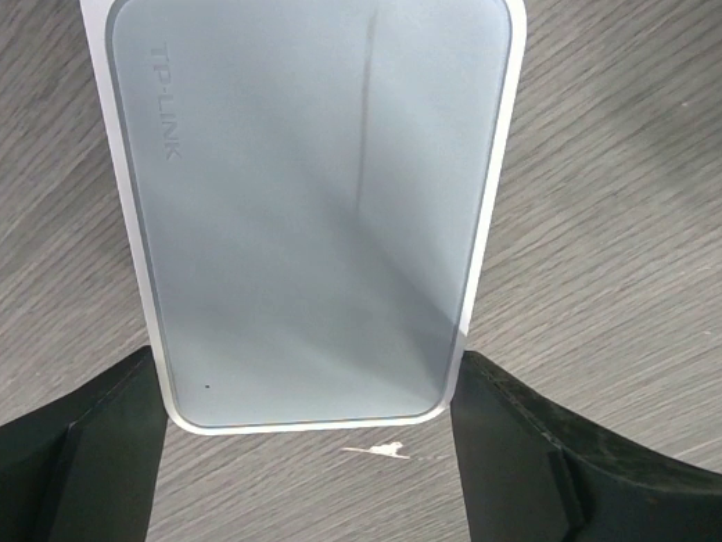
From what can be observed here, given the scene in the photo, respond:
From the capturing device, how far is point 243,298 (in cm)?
12.4

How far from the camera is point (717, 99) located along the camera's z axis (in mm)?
134

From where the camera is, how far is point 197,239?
11.5 cm

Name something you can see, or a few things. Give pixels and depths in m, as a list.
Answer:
- switch [305,200]: 0.113 m

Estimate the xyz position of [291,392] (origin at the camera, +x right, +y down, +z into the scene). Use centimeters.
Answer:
(-1.6, 2.9, 13.9)

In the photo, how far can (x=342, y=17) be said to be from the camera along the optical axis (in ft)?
0.31

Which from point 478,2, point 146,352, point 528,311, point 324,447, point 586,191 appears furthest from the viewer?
point 324,447

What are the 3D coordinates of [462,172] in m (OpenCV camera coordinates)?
(0.018, -0.018, 0.113)

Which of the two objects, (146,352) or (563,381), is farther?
(563,381)

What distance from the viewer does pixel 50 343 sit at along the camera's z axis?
16.5cm

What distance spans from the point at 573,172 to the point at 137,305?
116 mm

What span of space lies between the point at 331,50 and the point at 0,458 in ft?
0.25

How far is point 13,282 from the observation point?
5.96 inches

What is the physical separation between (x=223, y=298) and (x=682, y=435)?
0.554ft

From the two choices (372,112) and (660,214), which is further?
(660,214)

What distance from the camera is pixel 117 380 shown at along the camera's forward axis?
111 mm

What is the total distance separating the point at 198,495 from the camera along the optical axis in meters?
0.22

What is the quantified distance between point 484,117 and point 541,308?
3.04 inches
